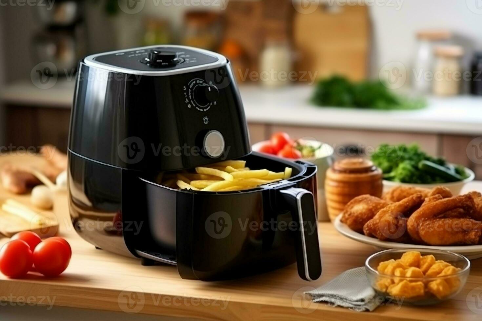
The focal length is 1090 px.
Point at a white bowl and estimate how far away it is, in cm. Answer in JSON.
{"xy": [450, 185], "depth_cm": 173.9}
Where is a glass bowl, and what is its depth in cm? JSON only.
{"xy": [418, 284], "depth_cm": 135.7}
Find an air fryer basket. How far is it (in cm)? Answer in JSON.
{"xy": [230, 210], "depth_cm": 142.7}
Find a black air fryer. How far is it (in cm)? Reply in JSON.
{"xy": [178, 136], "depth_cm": 147.2}
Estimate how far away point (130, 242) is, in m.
1.51
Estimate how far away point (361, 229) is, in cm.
157.0
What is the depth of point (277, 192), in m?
1.45
